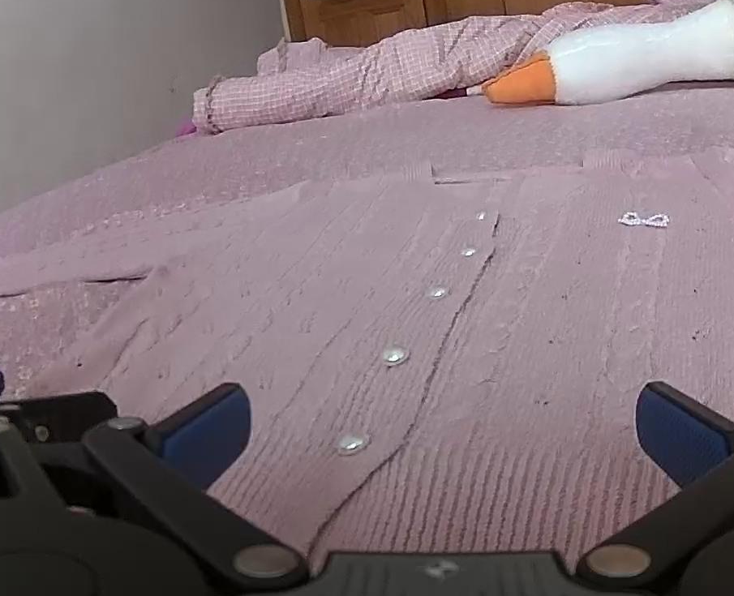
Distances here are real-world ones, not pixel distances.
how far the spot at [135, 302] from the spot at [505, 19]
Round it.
42 inches.

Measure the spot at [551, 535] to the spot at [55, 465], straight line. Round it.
6 inches.

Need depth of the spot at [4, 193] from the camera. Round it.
77 inches.

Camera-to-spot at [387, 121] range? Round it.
39 inches.

